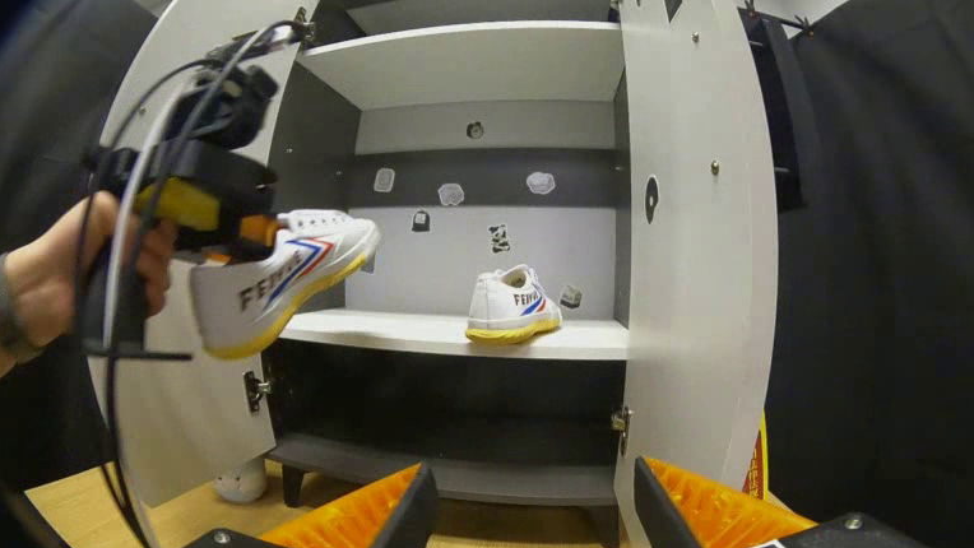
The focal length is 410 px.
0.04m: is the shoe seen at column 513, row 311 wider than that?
yes
